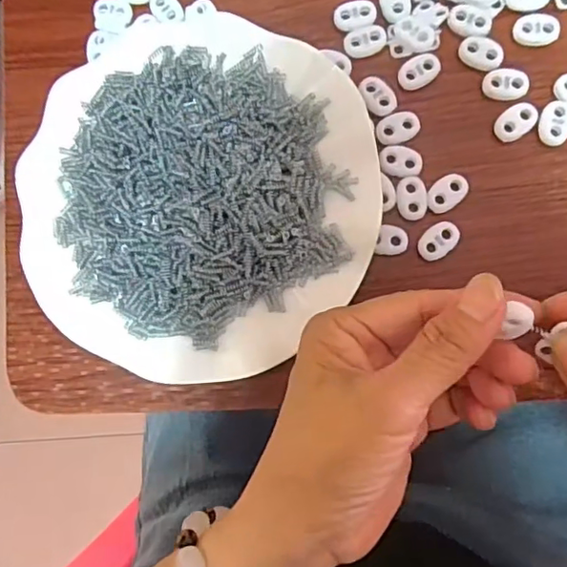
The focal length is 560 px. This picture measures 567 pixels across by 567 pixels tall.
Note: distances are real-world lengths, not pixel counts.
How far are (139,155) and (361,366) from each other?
16.5 centimetres

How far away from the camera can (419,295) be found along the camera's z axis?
0.746ft

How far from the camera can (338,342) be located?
0.223 metres

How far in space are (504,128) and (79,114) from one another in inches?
8.84

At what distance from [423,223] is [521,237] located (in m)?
0.051

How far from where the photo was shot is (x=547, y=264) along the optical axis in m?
0.294

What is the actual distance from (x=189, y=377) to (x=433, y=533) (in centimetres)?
22.4

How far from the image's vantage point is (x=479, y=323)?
0.657 ft

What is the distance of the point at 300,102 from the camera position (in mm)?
292

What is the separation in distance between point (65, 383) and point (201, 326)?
0.093 m

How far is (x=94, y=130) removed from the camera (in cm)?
29.7

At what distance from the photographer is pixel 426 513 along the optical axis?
1.305 ft

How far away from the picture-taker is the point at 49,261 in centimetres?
29.5

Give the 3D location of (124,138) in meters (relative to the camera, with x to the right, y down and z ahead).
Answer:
(-0.084, -0.077, 0.296)

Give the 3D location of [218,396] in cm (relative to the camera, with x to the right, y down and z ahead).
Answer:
(-3.6, 6.2, 30.9)

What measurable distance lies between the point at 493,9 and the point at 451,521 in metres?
0.326

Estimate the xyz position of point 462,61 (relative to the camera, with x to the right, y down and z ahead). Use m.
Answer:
(0.095, -0.118, 0.300)

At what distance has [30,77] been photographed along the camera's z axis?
33.2 cm
